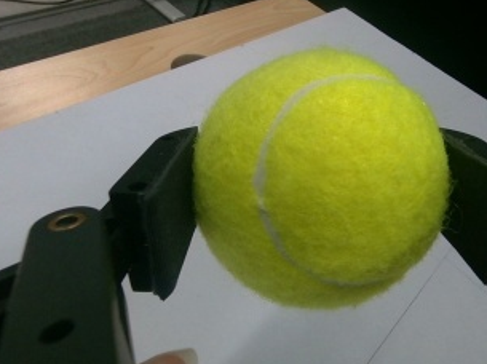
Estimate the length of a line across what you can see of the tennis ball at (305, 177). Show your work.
Physical span ≈ 6.8 cm
Edge pixels: (195, 177), (447, 177)
Span in the image = 447 − 195 = 252 px
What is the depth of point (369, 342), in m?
0.221
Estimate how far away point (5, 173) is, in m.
0.243
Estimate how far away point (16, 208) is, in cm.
22.9
